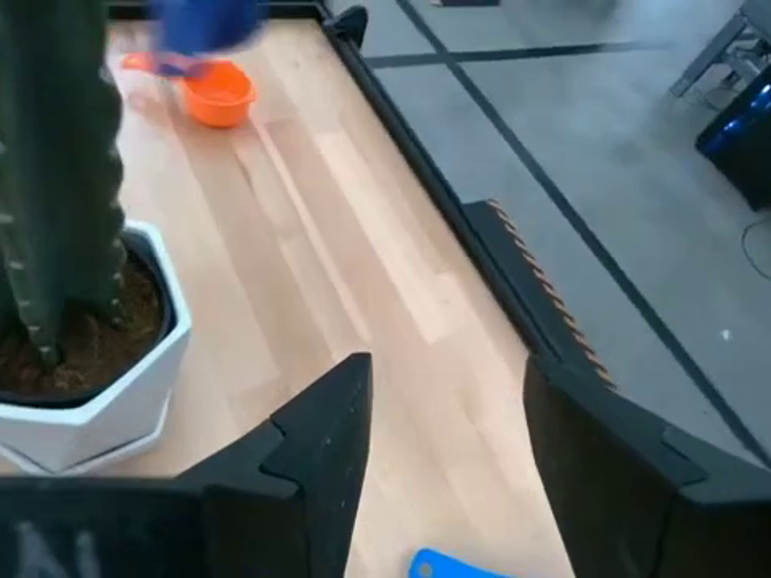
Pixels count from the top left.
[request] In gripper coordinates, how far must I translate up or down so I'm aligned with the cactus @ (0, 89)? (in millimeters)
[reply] 57 millimeters up.
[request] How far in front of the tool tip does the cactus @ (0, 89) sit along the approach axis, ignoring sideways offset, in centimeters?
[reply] About 4.7 centimeters.
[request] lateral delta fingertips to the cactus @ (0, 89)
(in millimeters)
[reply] 114 millimeters to the left.
